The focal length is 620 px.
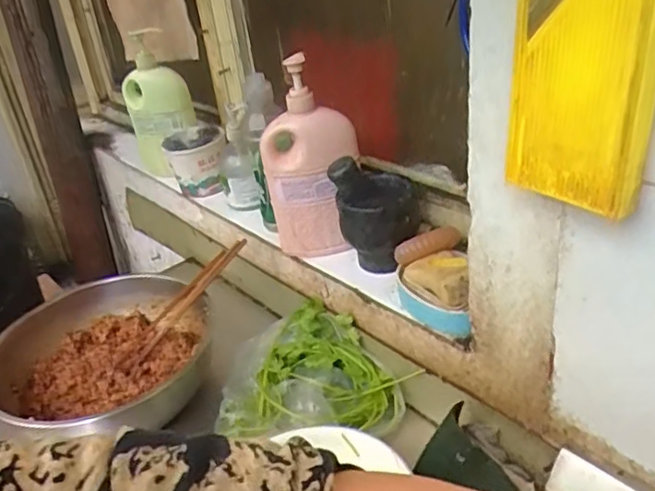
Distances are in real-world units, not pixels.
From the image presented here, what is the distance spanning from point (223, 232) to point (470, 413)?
0.54 meters

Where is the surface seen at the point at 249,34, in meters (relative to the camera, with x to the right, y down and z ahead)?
(-0.143, -0.387, 1.137)

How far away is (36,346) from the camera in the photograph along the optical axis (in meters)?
0.93

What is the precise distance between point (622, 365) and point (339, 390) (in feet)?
1.20

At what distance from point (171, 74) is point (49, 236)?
1813mm

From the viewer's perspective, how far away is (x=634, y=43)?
38.8cm

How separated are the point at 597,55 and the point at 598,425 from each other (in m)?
0.34

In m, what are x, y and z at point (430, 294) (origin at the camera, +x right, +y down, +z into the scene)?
(0.118, 0.056, 0.708)

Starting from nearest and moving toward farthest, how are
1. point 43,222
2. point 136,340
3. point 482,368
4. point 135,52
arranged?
point 482,368, point 136,340, point 135,52, point 43,222

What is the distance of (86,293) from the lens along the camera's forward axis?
3.167 feet

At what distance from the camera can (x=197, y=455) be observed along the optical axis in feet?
0.87

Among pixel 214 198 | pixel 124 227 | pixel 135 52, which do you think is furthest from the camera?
pixel 124 227

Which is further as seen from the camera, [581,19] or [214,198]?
[214,198]

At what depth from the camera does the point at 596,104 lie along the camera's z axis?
0.42 meters

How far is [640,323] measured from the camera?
49.1 cm

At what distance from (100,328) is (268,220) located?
0.31 m

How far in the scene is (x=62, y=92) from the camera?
49.08 inches

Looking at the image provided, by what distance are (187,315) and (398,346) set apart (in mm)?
341

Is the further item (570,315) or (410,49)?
(410,49)

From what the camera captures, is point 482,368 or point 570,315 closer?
point 570,315

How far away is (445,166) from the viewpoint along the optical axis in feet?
2.73

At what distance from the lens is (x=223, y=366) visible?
88.9 cm

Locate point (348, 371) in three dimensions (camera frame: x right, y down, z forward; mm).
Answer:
(27, 164, 807)
